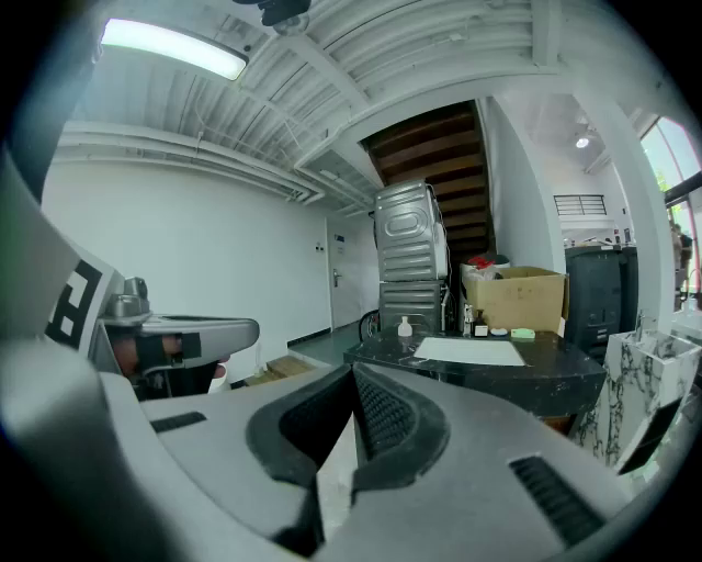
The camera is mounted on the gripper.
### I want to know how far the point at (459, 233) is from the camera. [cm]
226.4 cm.

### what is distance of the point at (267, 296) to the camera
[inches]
79.5 in.

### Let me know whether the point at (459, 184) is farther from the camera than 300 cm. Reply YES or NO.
NO.

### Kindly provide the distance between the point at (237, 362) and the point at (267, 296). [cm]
89.3 cm.

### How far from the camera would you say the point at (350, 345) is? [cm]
226.0 cm.

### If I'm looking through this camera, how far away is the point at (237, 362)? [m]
1.609 m.

